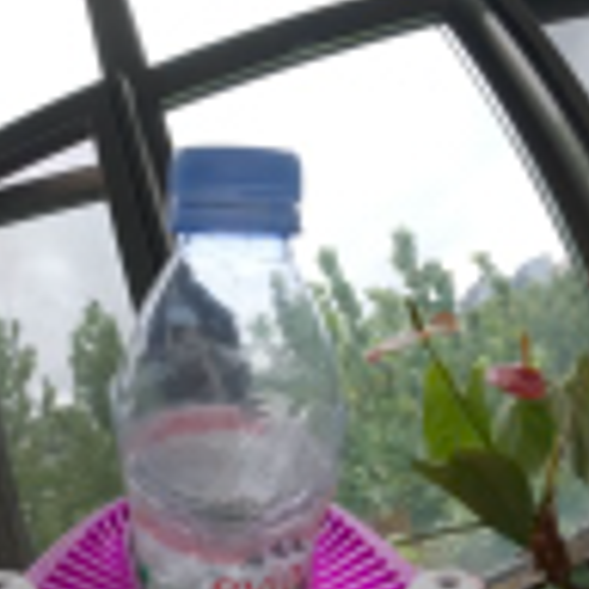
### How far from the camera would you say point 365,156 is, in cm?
Somewhere near 96.2 cm.

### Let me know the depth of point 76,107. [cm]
Somewhere near 91.2 cm.

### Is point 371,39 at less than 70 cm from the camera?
No.

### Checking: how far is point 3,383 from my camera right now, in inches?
Somewhere near 34.7 in.

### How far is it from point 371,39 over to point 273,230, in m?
Close to 1.075 m.

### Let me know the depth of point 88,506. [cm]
Depth: 81.5 cm.

